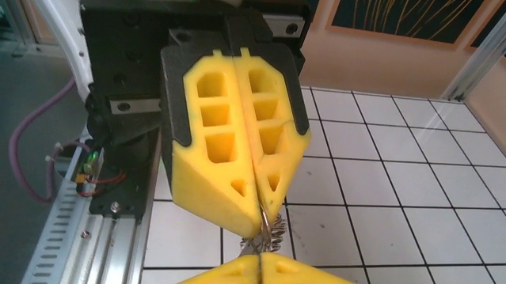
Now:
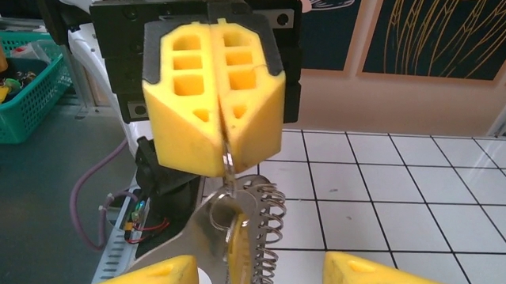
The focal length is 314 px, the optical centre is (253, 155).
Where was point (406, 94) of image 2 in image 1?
[372, 52]
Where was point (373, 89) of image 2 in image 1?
[340, 44]
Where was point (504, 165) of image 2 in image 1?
[453, 127]
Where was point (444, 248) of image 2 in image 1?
[394, 203]
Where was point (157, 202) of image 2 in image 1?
[110, 153]
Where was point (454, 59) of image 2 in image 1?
[422, 19]
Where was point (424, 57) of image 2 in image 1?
[393, 14]
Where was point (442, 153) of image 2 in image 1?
[400, 112]
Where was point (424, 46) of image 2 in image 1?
[395, 2]
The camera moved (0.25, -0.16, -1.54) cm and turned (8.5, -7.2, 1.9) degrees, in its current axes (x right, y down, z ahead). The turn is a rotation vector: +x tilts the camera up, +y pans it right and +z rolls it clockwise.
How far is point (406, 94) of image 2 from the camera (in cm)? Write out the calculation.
In image 1: (372, 52)
Lens distortion: small
Corrected for the turn = (372, 52) rotated by (-8.5, 7.2, -1.9) degrees = (411, 93)
Parallax in x = 411 − 406 = 5 px, too small to triangulate
Estimated depth ≈ 73.1 cm
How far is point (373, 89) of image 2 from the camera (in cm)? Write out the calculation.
In image 1: (340, 44)
Lens distortion: small
Corrected for the turn = (340, 44) rotated by (-8.5, 7.2, -1.9) degrees = (377, 87)
Parallax in x = 377 − 373 = 4 px, too small to triangulate
Estimated depth ≈ 72.2 cm
